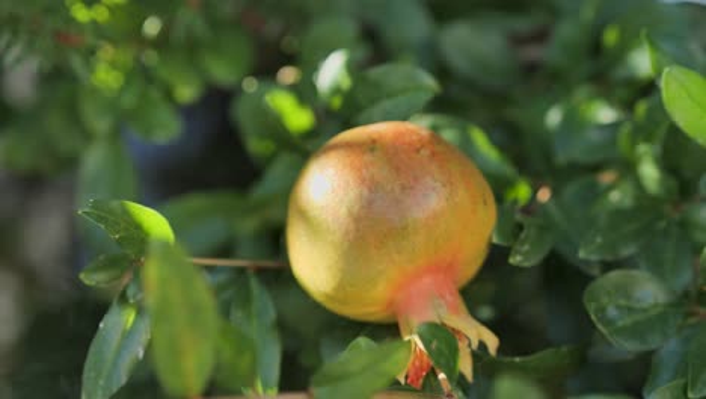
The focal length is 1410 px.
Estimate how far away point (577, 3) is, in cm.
71.3
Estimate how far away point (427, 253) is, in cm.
50.5
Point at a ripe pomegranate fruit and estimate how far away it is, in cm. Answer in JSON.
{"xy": [392, 231], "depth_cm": 49.9}
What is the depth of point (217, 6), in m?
0.704
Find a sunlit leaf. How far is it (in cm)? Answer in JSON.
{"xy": [128, 224], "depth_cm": 51.0}
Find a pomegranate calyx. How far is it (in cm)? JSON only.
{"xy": [441, 312], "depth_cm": 51.2}
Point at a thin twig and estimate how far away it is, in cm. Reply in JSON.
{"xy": [240, 263], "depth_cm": 57.1}
